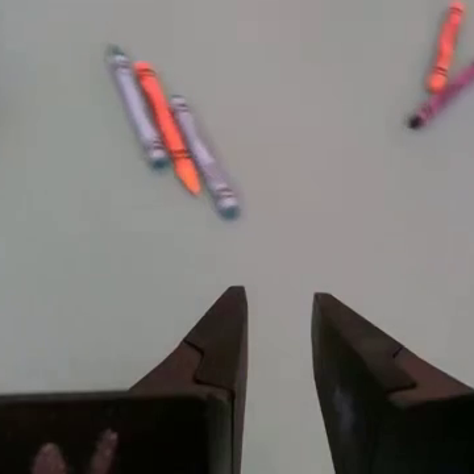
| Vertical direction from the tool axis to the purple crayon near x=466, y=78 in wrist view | up |
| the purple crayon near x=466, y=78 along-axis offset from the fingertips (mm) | 205 |
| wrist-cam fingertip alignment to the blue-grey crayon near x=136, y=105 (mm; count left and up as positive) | (73, 41) |
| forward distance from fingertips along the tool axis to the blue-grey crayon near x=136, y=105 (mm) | 163 |
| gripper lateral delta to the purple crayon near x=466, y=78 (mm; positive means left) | -137 |
